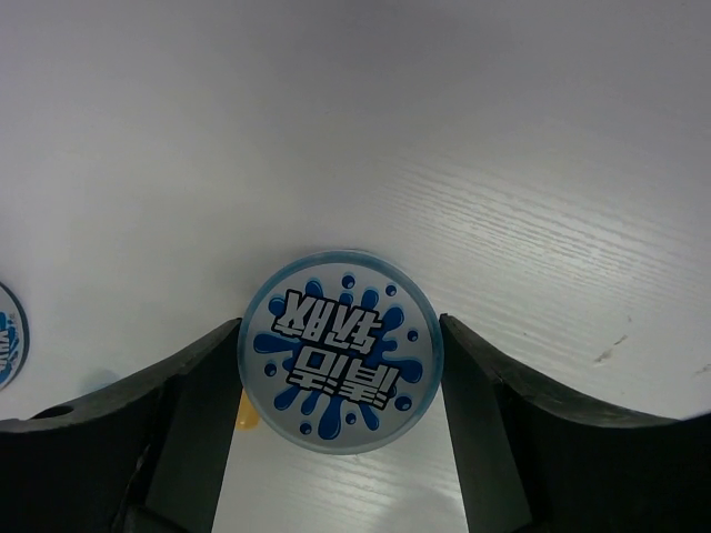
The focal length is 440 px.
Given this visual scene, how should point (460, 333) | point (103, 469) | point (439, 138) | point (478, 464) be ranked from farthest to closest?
point (439, 138)
point (460, 333)
point (478, 464)
point (103, 469)

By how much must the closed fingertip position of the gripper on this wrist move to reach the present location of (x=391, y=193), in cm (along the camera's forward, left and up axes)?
(5.1, -2.1, 5.4)

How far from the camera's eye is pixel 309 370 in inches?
5.39

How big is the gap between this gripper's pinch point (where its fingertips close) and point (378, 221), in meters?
0.068

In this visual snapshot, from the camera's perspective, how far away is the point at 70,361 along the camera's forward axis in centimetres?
21.1

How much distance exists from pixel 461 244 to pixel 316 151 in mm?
79

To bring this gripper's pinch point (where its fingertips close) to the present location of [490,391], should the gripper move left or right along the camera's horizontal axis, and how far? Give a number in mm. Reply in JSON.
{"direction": "right", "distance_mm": 32}

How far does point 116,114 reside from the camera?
204 mm

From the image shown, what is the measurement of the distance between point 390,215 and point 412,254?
2.0 cm

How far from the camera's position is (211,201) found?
204mm

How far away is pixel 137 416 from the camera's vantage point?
75 mm

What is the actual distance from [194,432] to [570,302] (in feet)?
0.554

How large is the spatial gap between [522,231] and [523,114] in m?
0.052

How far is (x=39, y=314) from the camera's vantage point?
210mm

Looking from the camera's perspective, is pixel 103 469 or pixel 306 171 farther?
pixel 306 171

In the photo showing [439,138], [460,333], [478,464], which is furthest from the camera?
[439,138]

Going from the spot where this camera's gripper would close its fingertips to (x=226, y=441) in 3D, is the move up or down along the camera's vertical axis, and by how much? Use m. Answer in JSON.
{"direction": "down", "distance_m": 0.029}

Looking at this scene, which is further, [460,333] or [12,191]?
[12,191]

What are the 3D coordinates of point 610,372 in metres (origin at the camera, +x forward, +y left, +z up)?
(0.200, -0.116, -0.047)

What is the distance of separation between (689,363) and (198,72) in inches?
10.33

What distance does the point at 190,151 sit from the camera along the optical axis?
0.667 ft

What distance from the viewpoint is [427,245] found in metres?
0.201

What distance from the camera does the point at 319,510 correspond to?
0.209 metres

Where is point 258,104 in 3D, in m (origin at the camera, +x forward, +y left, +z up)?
(0.201, 0.046, 0.076)

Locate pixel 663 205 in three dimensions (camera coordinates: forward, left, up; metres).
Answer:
(0.196, -0.138, 0.029)

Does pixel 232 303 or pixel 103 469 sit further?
pixel 232 303

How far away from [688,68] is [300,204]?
183 mm
